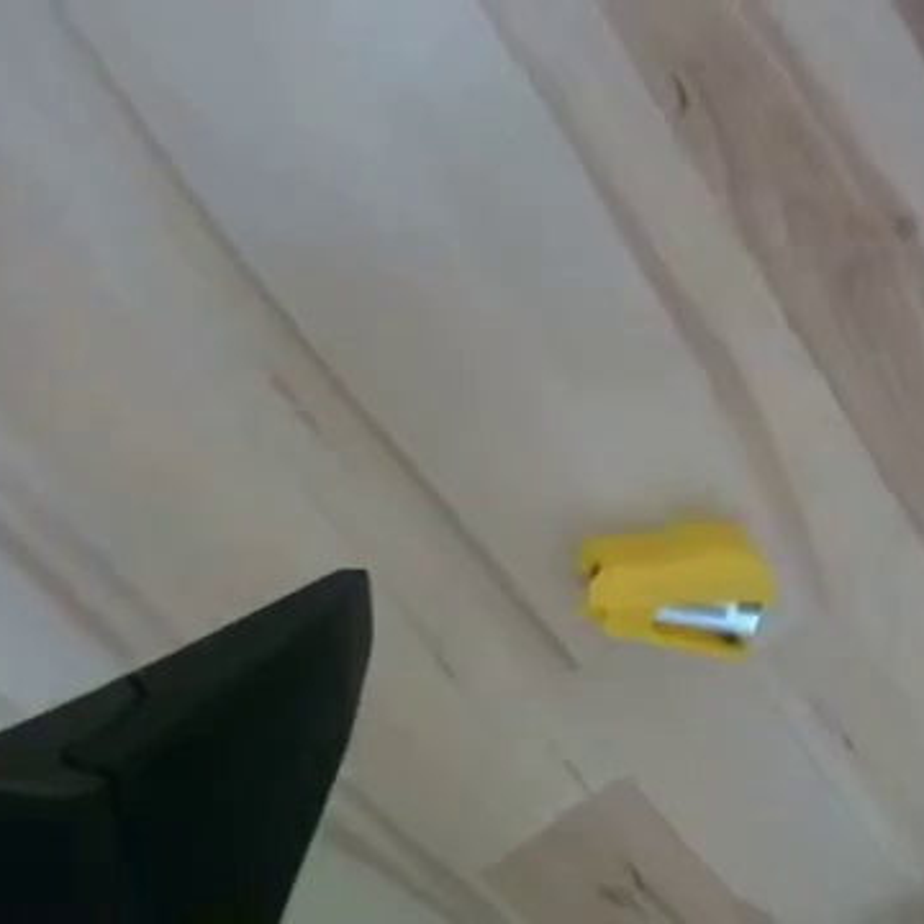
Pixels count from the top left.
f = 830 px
**For my lab report, what is the width of the small yellow stapler?**
2.5 centimetres

**How long do you think the small yellow stapler is?**
3.8 centimetres

**distance camera the small yellow stapler**
16.3 centimetres

